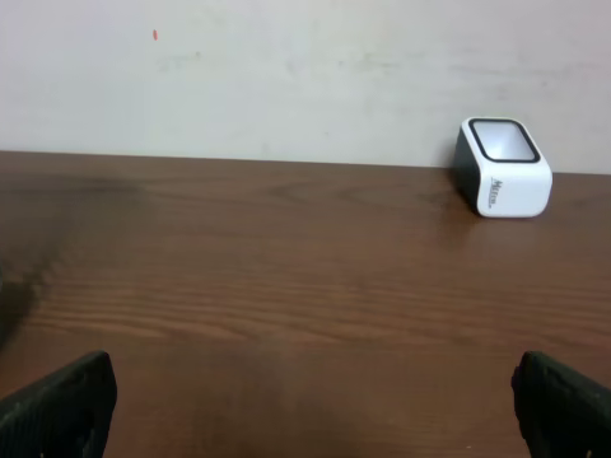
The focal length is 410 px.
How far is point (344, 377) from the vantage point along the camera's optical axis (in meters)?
0.298

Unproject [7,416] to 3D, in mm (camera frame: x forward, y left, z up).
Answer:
(68, 49, -31)

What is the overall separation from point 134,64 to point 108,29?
0.049 metres

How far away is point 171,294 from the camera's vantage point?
0.369 metres

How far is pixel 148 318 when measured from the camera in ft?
1.123

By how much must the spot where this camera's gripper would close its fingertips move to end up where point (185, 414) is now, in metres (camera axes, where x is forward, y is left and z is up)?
(0.175, 0.079, -0.087)

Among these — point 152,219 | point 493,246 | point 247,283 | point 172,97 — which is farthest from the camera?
point 172,97

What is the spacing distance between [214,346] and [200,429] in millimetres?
68

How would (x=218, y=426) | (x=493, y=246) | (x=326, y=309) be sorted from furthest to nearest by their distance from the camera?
(x=493, y=246)
(x=326, y=309)
(x=218, y=426)

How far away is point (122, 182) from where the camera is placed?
55.4 cm

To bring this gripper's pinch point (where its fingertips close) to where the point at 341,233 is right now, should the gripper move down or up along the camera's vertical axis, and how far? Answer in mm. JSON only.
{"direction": "up", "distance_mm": 29}

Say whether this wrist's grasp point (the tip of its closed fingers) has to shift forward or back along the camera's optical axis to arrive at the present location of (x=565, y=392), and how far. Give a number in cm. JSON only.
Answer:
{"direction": "back", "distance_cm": 2.1}

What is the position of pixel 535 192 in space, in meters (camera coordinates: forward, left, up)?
(0.477, -0.269, 0.042)

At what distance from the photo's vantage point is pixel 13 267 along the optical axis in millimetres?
395

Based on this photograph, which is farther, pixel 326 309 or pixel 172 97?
pixel 172 97

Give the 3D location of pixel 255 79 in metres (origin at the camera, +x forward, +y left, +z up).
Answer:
(0.566, 0.069, 0.205)

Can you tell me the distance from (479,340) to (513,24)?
418 mm

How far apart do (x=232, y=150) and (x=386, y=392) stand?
1.443 feet

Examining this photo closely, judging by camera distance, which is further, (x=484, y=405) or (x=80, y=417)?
(x=484, y=405)

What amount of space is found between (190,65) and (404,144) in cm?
31.9

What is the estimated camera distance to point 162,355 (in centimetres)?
31.0

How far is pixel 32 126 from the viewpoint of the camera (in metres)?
0.613

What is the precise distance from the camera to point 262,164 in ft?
2.022

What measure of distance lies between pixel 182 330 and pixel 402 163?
0.421m

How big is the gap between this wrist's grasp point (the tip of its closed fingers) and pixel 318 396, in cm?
20.6

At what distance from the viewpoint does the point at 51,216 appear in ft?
1.551

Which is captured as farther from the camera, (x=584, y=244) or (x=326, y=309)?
(x=584, y=244)
